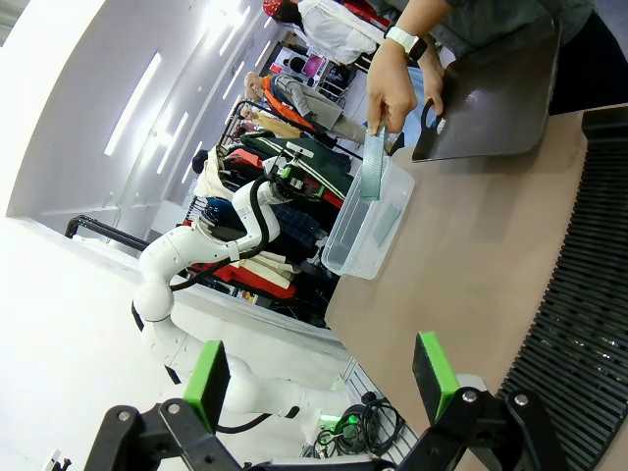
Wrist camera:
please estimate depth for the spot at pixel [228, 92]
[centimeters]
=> 563.3 cm.
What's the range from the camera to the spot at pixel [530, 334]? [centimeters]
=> 39.0 cm.
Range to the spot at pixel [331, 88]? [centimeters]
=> 553.0 cm.
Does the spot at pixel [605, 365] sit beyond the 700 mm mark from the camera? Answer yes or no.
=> No.
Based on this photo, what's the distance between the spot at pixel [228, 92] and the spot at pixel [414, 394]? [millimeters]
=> 6042 mm.
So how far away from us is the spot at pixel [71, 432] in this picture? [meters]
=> 1.305 m.
